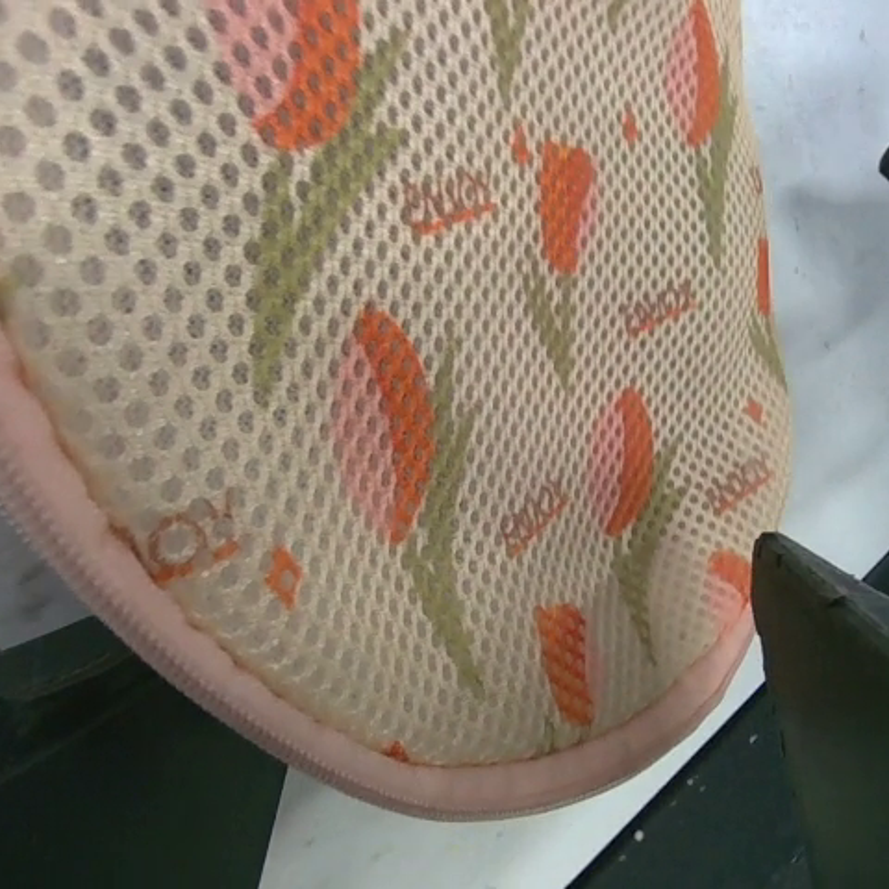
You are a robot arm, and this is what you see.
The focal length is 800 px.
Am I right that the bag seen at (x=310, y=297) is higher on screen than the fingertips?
Yes.

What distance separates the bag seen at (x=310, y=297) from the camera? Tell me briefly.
Maybe 96 mm.

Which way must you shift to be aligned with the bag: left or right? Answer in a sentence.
I'm going with left.

